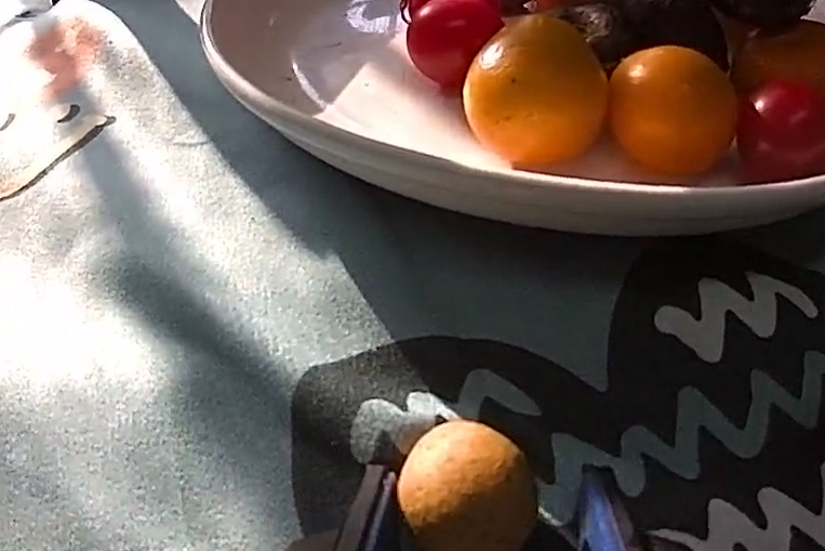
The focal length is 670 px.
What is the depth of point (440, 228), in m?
0.170
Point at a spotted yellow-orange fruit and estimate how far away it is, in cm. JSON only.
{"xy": [465, 485], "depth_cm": 10.9}
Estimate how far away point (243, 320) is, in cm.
15.2
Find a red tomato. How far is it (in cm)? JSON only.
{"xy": [789, 138], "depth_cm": 15.7}
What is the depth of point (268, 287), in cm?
15.8
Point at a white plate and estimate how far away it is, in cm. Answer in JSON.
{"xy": [303, 30], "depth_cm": 22.4}
